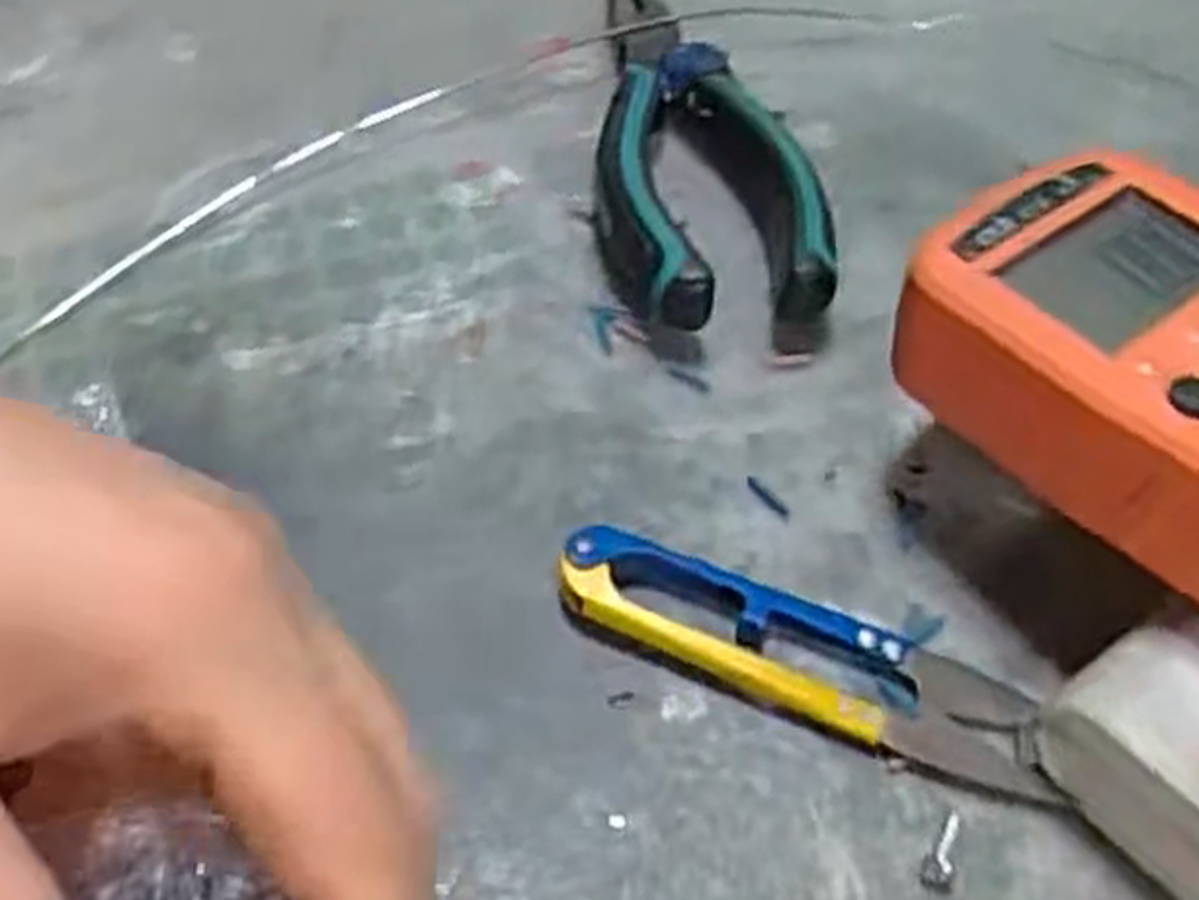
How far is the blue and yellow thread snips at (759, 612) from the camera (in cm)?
26.1
